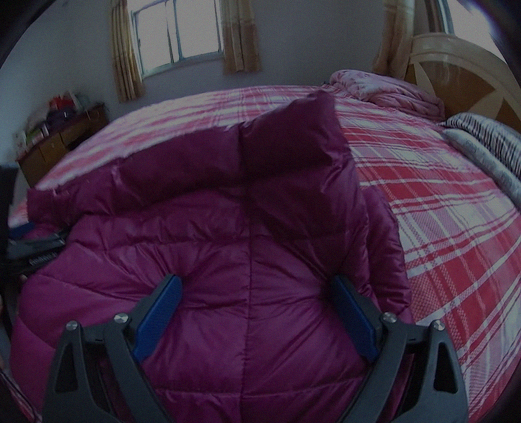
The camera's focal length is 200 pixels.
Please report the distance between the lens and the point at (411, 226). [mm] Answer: Approximately 144 millimeters
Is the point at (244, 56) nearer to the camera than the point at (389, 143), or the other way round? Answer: The point at (389, 143)
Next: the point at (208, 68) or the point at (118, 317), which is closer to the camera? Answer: The point at (118, 317)
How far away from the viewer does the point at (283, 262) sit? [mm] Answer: Approximately 112 millimeters
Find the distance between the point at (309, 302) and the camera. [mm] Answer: Approximately 101 millimeters
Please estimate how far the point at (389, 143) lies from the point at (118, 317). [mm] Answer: Approximately 426 millimeters
